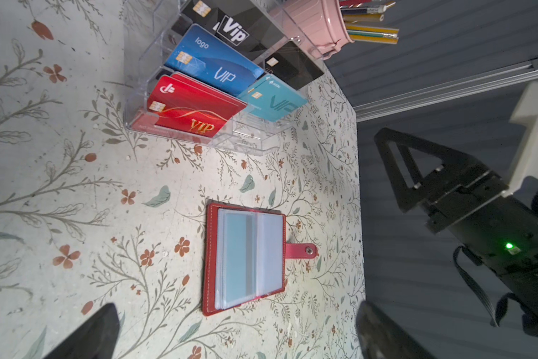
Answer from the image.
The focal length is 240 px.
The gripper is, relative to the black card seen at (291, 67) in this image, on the left.
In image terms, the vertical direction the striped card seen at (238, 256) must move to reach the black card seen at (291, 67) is up.
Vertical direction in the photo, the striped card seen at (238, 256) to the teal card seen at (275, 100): up.
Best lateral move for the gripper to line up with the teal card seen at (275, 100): right.
